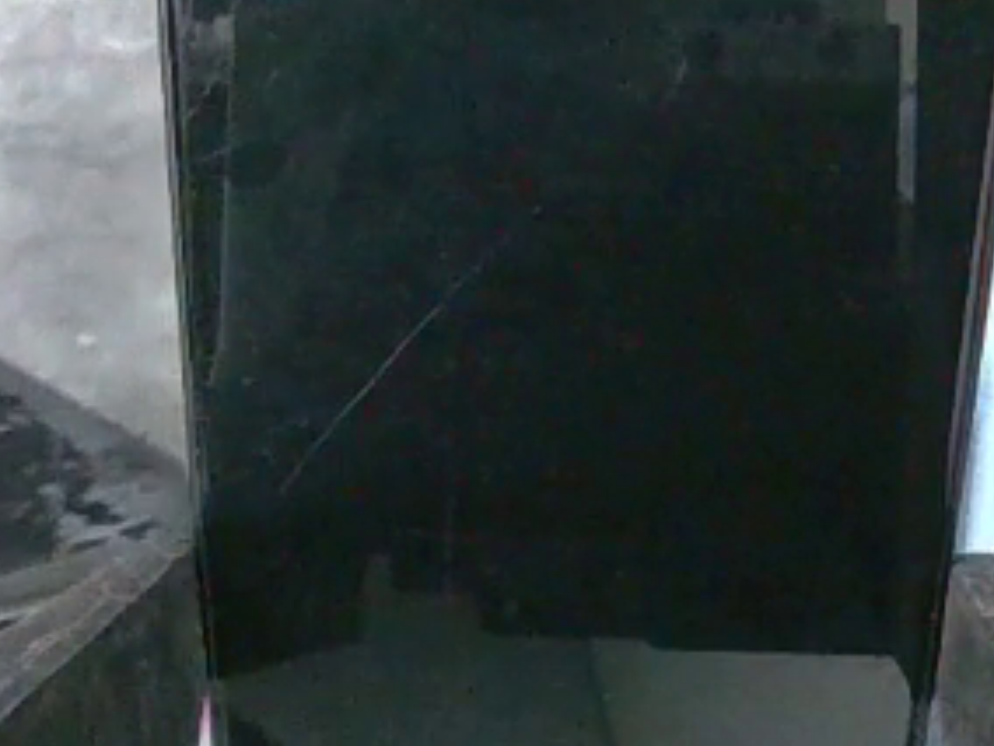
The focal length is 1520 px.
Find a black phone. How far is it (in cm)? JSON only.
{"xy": [589, 36], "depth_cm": 12.4}
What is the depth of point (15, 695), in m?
0.102
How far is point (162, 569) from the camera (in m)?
0.135
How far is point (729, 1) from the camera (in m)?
0.123
